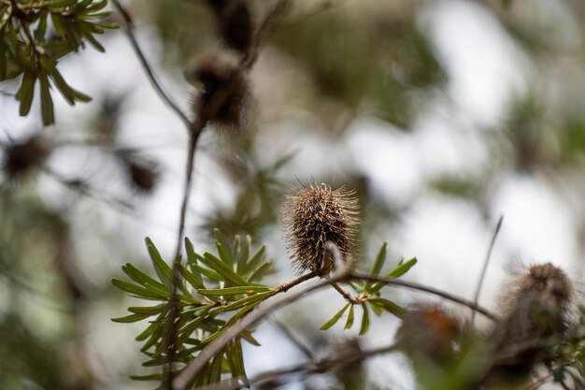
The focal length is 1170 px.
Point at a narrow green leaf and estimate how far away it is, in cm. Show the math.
Location: (233, 291)
Edges: (197, 292), (270, 288)
Size in the image = √((270 - 197)² + (292 - 288)²) = 73 px
Actual size ≈ 4.1 cm
Depth = focal length × actual size / size in the image = 1170 × 4.1 / 73 = 65.7 cm
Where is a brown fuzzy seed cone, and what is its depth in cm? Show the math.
Location: (530, 322)
Edges: (500, 380), (557, 267)
Size in the image = √((557 - 500)² + (380 - 267)²) = 127 px
Actual size ≈ 6.4 cm
Depth = focal length × actual size / size in the image = 1170 × 6.4 / 127 = 59.0 cm
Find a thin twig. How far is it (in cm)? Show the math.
Location: (423, 289)
Edges: (352, 272), (496, 317)
Size in the image = √((496 - 352)² + (317 - 272)²) = 151 px
Actual size ≈ 7.3 cm
Depth = focal length × actual size / size in the image = 1170 × 7.3 / 151 = 56.6 cm
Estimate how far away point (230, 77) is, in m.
0.83
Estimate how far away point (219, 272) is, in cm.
67.2
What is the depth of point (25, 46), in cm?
71.1
